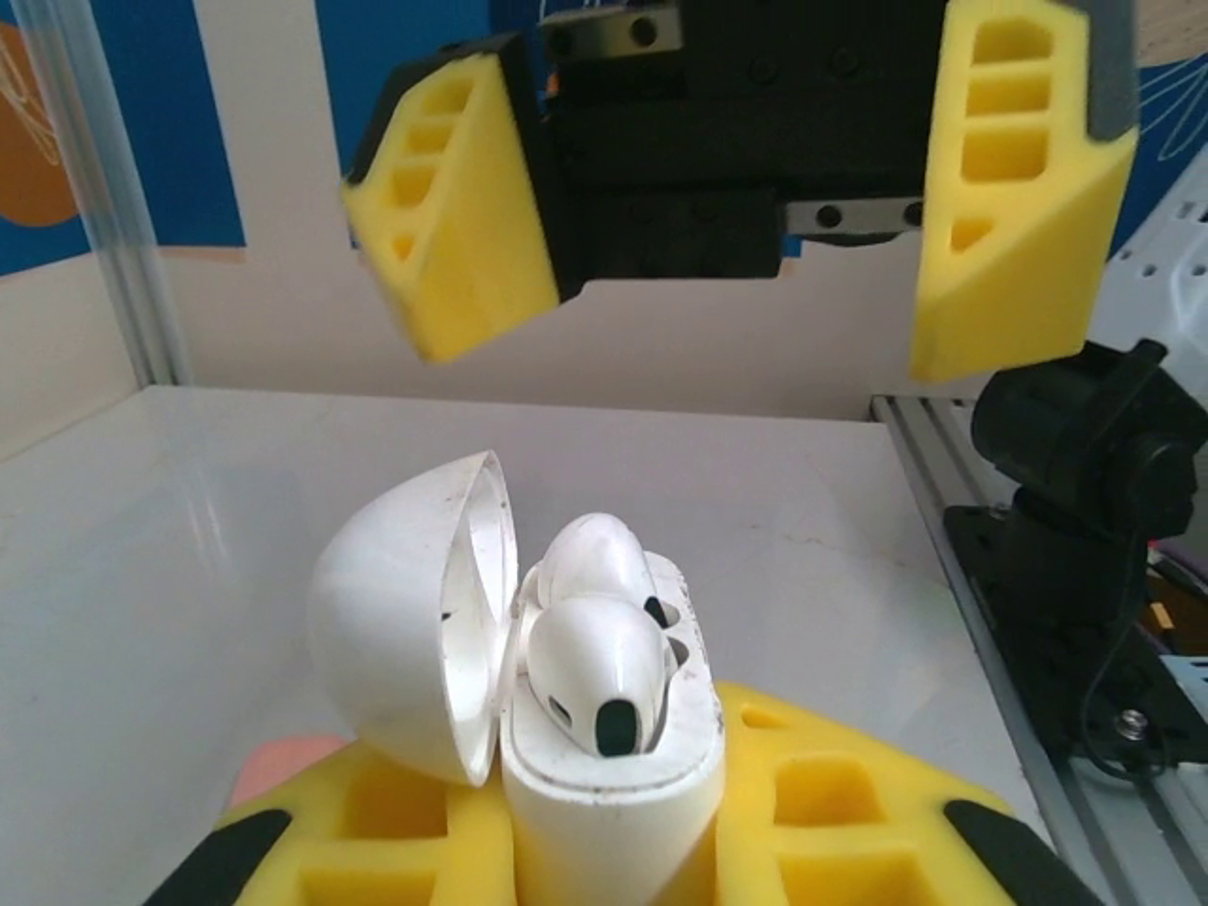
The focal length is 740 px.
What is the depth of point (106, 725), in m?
0.342
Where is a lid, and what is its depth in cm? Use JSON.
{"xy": [412, 586], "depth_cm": 6.2}
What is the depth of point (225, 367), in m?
0.782
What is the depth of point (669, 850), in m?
0.060
